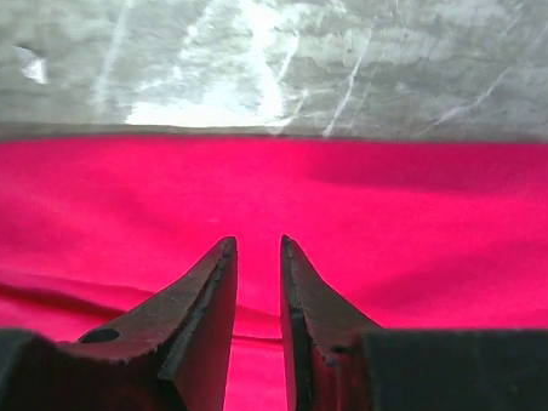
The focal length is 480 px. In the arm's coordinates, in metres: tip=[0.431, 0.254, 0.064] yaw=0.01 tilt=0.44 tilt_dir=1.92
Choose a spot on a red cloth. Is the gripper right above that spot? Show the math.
Red cloth: pixel (47, 235)
Where the gripper would land: (279, 189)
Error right in the image ≈ -0.102 m
Error up in the image ≈ -0.027 m
Image right, in the arm's axes = (cos(yaw), sin(yaw)) = (cos(0.01), sin(0.01)) = (1.000, 0.010)
Image up, in the arm's axes = (-sin(yaw), cos(yaw)) = (-0.010, 1.000)
Move = error right × image right + error up × image up = -0.102 × (1.000, 0.010) + (-0.027) × (-0.010, 1.000) = (-0.102, -0.028) m
Target = tip + move = (0.431, 0.254) + (-0.102, -0.028) = (0.329, 0.226) m
Distance to move = √((-0.102)² + (-0.028)²) = 0.106 m
Lined up (within 0.02 m)? 0.106 ≥ 0.02, so no
